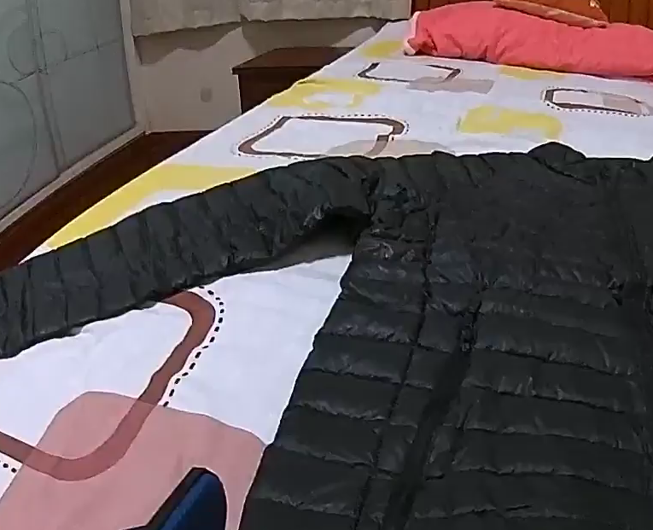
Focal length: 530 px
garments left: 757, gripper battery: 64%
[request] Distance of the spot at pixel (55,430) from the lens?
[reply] 347 mm.
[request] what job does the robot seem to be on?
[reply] Probably folding a jacket
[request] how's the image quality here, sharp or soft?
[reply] It's a bit soft and grainy, but the main things are still easy to make out.
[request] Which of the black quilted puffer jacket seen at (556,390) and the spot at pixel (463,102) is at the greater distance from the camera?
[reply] The spot at pixel (463,102).
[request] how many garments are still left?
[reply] 757 garments
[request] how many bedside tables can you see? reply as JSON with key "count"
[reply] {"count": 1}
